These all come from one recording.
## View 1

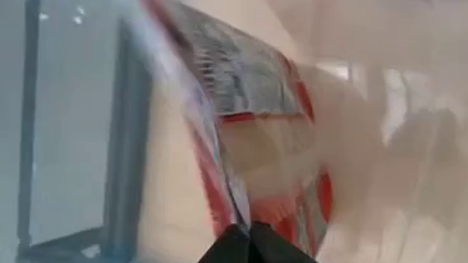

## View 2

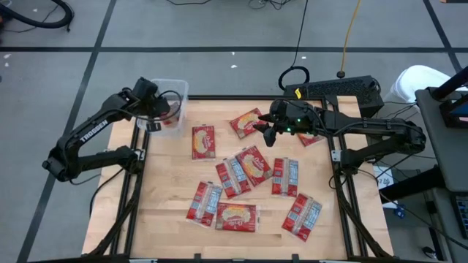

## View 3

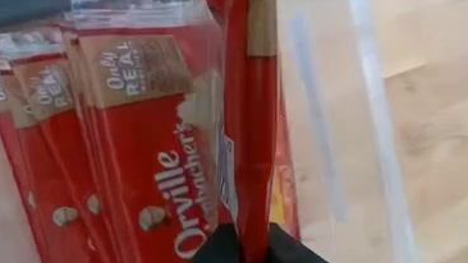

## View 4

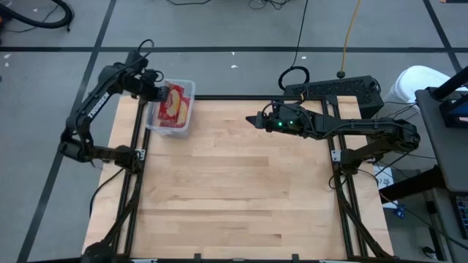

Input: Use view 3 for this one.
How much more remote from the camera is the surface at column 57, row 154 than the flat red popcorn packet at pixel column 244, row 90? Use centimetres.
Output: 11.7
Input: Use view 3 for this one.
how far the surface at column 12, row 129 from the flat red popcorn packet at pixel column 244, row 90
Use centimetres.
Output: 16.8
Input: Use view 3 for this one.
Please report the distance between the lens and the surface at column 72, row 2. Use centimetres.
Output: 27.8
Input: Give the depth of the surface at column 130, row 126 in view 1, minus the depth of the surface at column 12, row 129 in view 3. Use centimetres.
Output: 9.8
